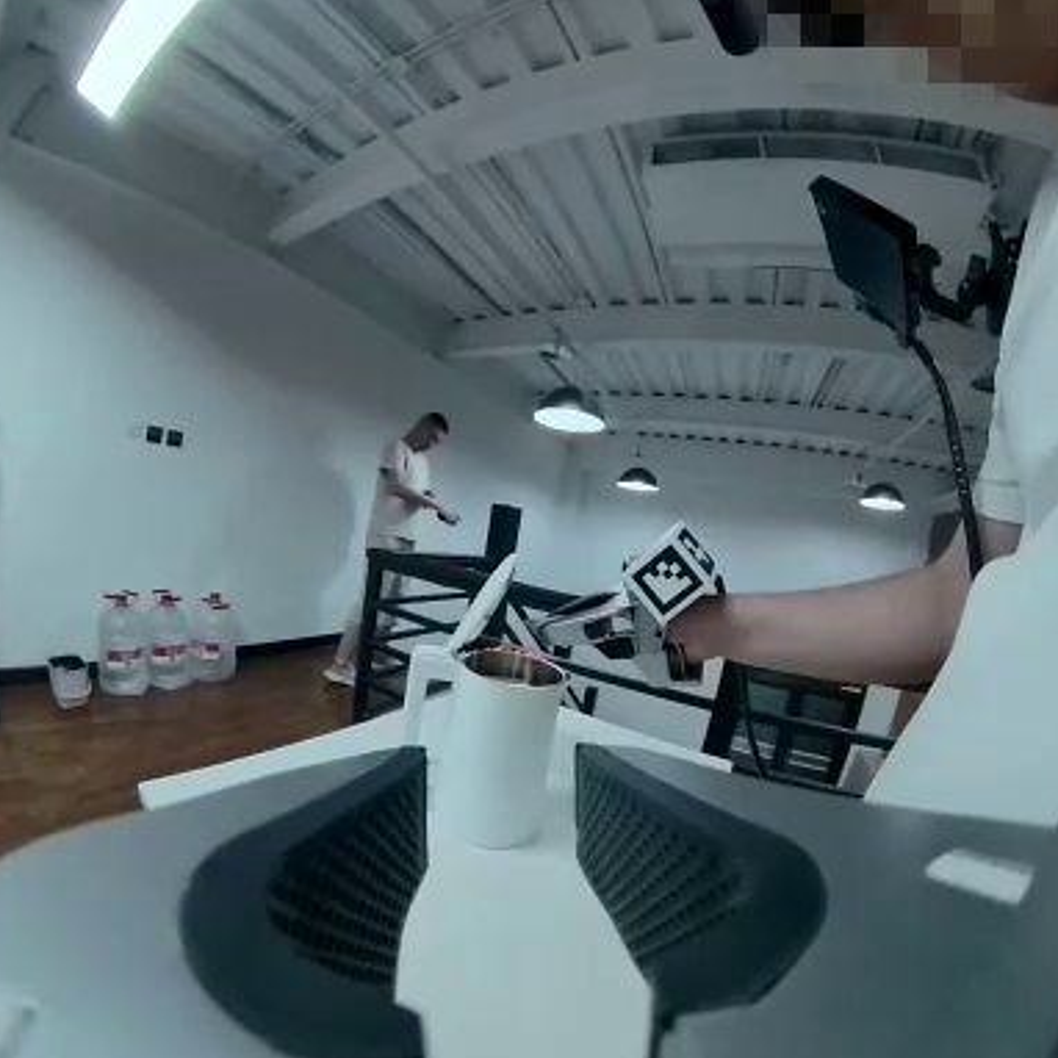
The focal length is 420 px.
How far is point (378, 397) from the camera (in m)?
3.099
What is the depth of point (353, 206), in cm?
173.2
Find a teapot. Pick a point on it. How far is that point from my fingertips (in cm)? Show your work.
Where the fingertips would meet: at (536, 736), depth ≈ 11.0 cm
Teapot: at (502, 738), depth ≈ 44.2 cm
Ahead = object depth − fingertip depth = 44.2 − 11.0 = 33.2 cm
Right of the fingertips ≈ -1.4 cm
Down from the fingertips ≈ 16.3 cm
Straight-line distance = √(ahead² + right² + down²) = √(33.2² + (-1.4)² + 16.3²) = 37.0 cm
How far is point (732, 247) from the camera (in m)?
1.585
